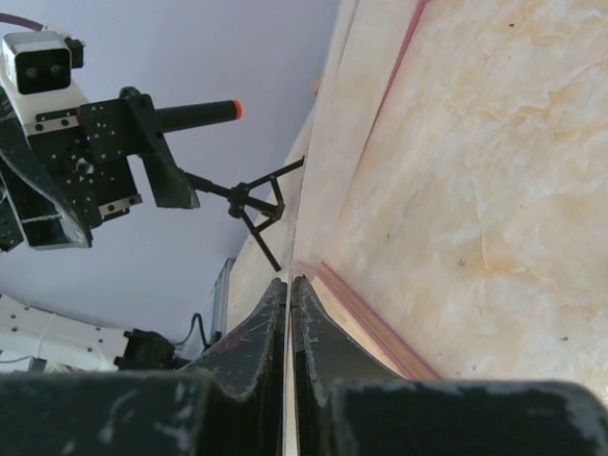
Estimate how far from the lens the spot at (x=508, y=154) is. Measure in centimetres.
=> 27.0 centimetres or so.
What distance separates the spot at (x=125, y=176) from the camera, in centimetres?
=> Close to 41.1 centimetres.
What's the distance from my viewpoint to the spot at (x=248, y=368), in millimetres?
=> Roughly 76 millimetres from the viewpoint.
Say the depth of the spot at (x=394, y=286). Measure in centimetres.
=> It's roughly 33.7 centimetres from the lens.
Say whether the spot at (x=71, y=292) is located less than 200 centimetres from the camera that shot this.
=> Yes
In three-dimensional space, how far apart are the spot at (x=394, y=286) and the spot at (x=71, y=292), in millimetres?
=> Estimated: 859 millimetres.
